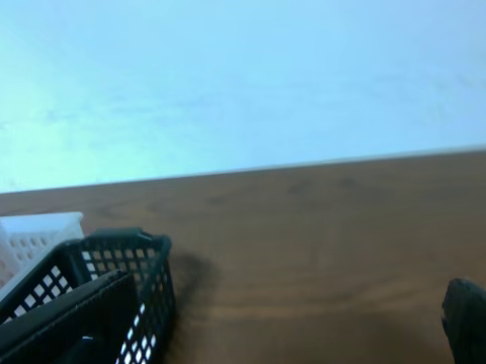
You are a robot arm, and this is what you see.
L/R of the white basket seen at (12,241) w.r.t. gripper: left
the black basket seen at (123,249) side-to-side offset: left 172 millimetres
axial distance tip to the white basket seen at (12,241): 253 millimetres
end effector to the black basket seen at (123,249) axial: 205 millimetres
